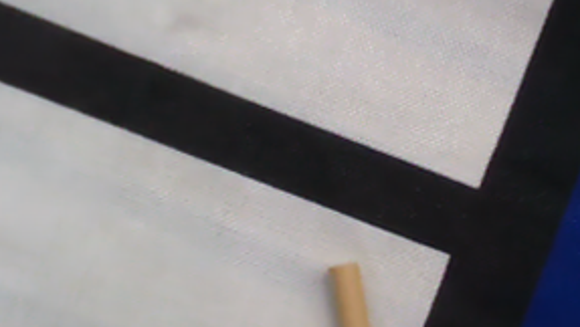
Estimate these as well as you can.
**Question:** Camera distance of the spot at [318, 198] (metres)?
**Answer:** Relative to the camera, the spot at [318, 198] sits at a depth of 0.27 meters.

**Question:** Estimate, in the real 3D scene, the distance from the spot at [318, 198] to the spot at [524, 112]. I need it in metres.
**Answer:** Between the spot at [318, 198] and the spot at [524, 112], the distance is 0.07 meters.

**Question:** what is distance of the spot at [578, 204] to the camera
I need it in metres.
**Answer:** In this image, the depth of the spot at [578, 204] is roughly 0.26 meters.

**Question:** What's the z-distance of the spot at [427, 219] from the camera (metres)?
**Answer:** The z-distance from the camera to the spot at [427, 219] is 0.26 meters.

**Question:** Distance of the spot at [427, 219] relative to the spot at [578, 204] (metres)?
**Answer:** The Euclidean distance from the spot at [578, 204] to the spot at [427, 219] measures 0.05 meters.

